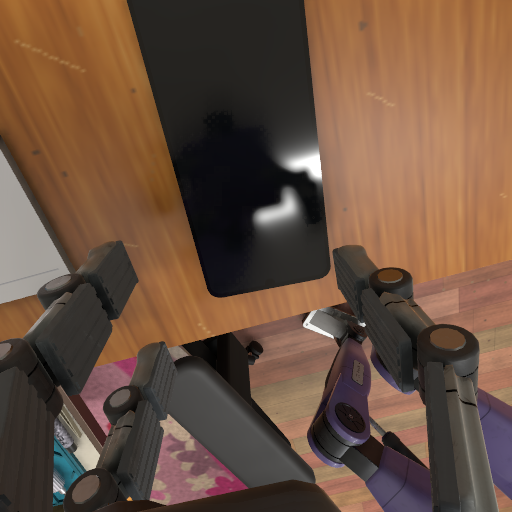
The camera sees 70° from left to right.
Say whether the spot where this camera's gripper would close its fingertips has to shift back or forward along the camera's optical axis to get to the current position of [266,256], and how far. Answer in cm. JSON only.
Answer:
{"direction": "forward", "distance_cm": 5.0}

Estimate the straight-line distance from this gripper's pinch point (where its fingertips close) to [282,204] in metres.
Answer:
0.064

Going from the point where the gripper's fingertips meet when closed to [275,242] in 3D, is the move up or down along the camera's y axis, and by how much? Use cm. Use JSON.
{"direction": "up", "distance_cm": 3.0}

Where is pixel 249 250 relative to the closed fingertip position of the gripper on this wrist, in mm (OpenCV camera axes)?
(1, -25, 48)

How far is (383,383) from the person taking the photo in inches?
51.09

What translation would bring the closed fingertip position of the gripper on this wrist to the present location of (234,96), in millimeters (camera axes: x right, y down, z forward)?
(-5, -95, 14)

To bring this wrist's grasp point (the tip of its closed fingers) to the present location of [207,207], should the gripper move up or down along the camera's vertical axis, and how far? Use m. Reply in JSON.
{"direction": "up", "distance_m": 0.047}

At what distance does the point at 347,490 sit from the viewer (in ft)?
5.100

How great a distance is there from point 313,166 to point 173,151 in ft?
0.226

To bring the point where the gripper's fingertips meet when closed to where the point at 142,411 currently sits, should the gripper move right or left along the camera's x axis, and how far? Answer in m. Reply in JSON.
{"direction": "left", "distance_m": 0.038}

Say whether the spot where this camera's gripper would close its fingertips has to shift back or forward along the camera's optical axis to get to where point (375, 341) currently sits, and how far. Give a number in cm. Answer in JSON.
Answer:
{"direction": "back", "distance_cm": 2.6}

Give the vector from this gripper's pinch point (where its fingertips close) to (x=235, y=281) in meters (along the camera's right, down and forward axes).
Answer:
(-0.007, -0.008, 0.055)

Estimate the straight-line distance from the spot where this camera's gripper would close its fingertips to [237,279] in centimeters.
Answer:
5.6

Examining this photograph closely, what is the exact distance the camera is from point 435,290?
1.140 m

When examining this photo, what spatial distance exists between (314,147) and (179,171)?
67mm

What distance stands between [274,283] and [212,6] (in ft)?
0.446

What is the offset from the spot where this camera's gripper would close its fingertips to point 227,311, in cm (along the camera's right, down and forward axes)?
(-1.2, 1.1, 6.6)

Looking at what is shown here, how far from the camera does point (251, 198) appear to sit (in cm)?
18.7

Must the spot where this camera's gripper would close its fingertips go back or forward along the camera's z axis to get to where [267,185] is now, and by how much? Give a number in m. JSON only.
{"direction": "forward", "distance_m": 0.033}

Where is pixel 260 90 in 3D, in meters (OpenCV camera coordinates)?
(0.002, -0.075, 0.166)
